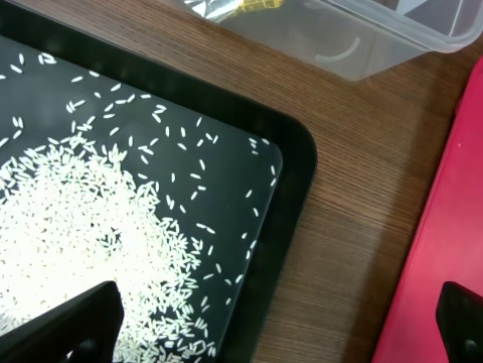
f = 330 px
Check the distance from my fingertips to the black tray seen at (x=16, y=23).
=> 0.197m
